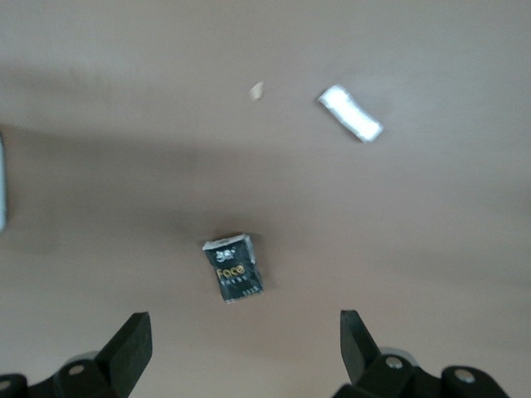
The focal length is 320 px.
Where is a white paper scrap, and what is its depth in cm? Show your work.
Position in the image: (349, 114)
Opposite edges: (326, 90), (375, 138)
Size in the image = sqrt((375 - 326)**2 + (138 - 90)**2) = 69 px
Physical size ~ 7.3 cm
Depth = focal length * physical size / size in the image = 320 * 7.3 / 69 = 33.9 cm
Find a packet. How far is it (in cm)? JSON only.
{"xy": [234, 269], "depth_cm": 35.8}
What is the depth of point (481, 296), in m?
0.386
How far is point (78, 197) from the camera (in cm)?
39.0
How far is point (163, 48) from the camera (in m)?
0.347
